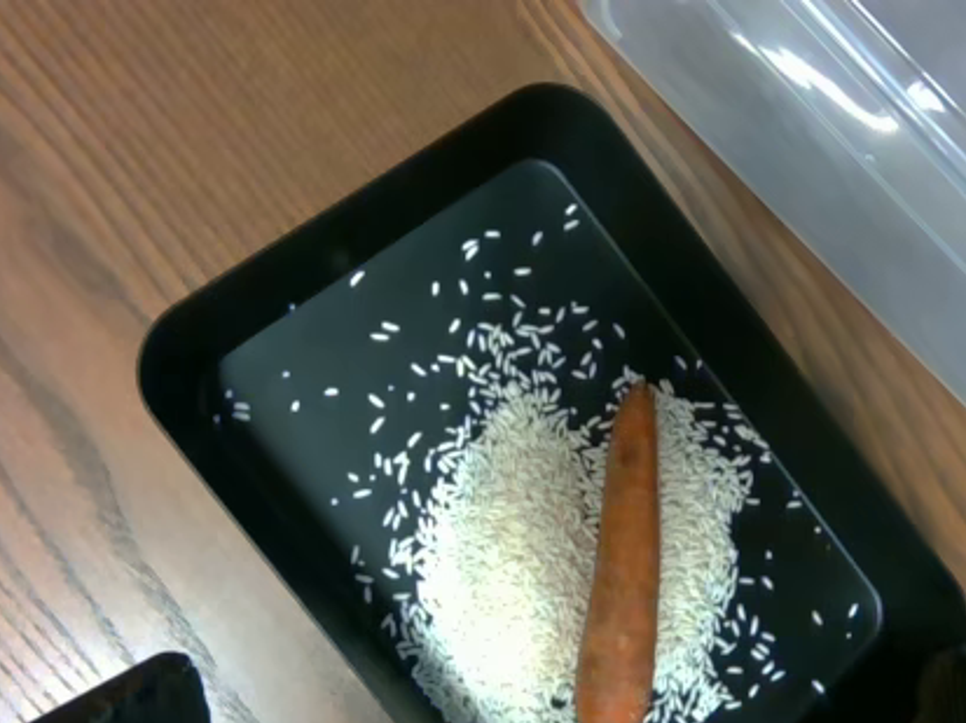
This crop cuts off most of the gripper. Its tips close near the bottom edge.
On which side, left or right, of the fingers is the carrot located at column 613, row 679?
Horizontally, the carrot located at column 613, row 679 is offset from the gripper to the right.
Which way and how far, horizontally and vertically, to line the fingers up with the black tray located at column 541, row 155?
To face the black tray located at column 541, row 155 head-on, the hand should translate 0.7 centimetres to the left and 3.4 centimetres up.
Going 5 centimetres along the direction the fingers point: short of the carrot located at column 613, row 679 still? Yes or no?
Yes.
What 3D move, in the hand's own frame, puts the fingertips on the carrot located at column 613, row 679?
In the gripper frame, the offset from the fingertips to the carrot located at column 613, row 679 is 1.9 centimetres to the right, 12.3 centimetres down and 12.6 centimetres forward.
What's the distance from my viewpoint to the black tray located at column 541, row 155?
The image puts the black tray located at column 541, row 155 at a depth of 30.3 centimetres.
